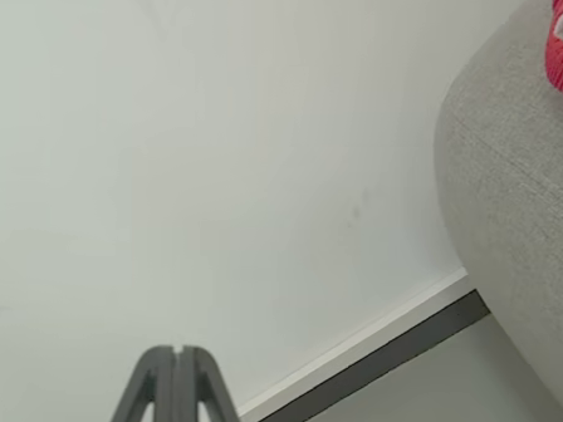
**Question:** how far the surface at x=381, y=269 from the surface at x=542, y=104
Use millimeters. A rough figure will do.
**Answer:** 350

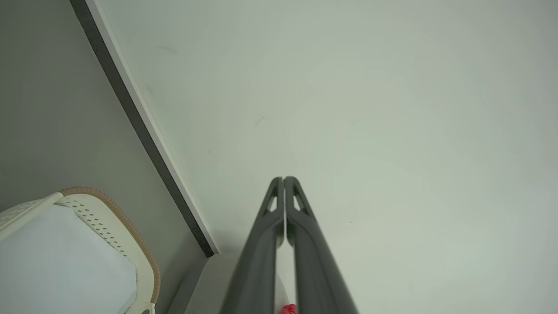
**Question:** how far the surface at x=344, y=90 from the basket at x=108, y=218
Use millimeters. A rough figure will do.
**Answer:** 571

